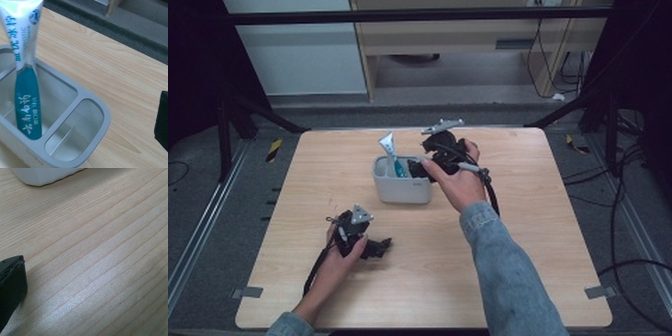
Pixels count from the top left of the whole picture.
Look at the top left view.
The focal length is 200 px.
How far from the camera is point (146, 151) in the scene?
29.2 cm

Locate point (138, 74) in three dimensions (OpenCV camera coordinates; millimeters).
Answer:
(97, -16, 376)

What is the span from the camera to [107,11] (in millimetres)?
1475

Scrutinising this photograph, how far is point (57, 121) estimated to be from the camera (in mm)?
172

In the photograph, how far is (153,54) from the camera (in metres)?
1.307

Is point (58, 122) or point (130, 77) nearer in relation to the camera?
point (58, 122)

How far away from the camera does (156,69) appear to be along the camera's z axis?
1.282ft

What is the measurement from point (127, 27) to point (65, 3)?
1.643ft

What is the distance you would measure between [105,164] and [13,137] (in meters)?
0.148

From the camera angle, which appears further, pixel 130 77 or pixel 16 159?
pixel 130 77

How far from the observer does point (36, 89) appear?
20.0 cm

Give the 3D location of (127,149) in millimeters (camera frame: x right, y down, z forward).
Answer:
(59, 91, 289)

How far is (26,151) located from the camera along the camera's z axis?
0.584 feet

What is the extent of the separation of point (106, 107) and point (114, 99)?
0.146 meters

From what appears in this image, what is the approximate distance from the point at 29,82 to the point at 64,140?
0.103m

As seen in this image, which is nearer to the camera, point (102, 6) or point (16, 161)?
point (16, 161)

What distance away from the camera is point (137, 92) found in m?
0.352

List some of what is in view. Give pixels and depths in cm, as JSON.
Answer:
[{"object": "holder", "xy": [53, 163], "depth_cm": 15.3}, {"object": "tube", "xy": [23, 64], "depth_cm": 17.4}]
